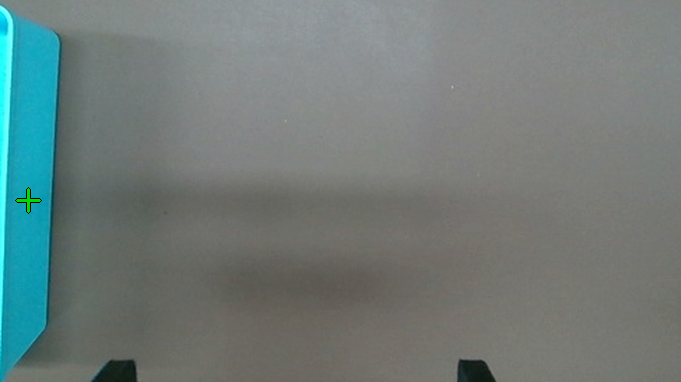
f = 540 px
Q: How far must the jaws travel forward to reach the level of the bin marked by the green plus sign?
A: approximately 303 mm
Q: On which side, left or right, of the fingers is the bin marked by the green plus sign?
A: left
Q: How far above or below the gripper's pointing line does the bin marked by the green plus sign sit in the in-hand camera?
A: up 4 mm
